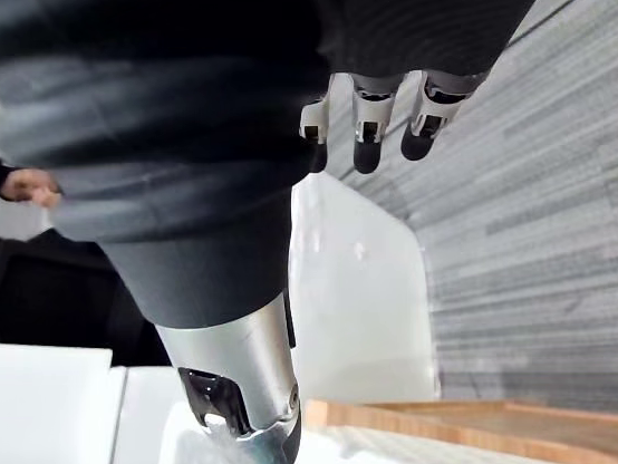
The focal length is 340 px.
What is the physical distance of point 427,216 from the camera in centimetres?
88.8

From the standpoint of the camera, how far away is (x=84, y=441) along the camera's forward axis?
361 millimetres

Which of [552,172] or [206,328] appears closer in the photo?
[206,328]

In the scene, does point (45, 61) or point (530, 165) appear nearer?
point (45, 61)

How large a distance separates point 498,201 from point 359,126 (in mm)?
688

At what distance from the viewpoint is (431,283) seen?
0.826 meters

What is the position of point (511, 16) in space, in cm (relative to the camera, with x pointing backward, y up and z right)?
(-7.6, 4.8, 4.5)

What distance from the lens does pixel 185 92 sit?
42 millimetres

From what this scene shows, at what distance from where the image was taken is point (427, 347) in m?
0.759

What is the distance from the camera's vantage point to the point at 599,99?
615 millimetres

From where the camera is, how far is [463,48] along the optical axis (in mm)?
84

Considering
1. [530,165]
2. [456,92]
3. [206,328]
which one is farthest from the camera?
[530,165]

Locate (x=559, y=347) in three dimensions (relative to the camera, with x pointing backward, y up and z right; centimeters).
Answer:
(-57.0, -19.8, 43.0)

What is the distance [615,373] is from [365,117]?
622 mm

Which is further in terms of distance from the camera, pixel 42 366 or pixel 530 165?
pixel 530 165

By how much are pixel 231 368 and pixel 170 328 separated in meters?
0.014

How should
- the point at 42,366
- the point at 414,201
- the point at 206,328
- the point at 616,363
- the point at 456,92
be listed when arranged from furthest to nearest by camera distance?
the point at 414,201, the point at 616,363, the point at 42,366, the point at 456,92, the point at 206,328

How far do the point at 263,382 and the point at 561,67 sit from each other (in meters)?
0.882

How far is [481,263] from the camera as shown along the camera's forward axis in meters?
0.730

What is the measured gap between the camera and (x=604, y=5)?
2.104ft

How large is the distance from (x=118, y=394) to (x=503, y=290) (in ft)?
2.248

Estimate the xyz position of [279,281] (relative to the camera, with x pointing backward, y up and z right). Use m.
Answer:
(-0.063, -0.009, -0.006)

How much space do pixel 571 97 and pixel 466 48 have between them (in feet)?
2.524
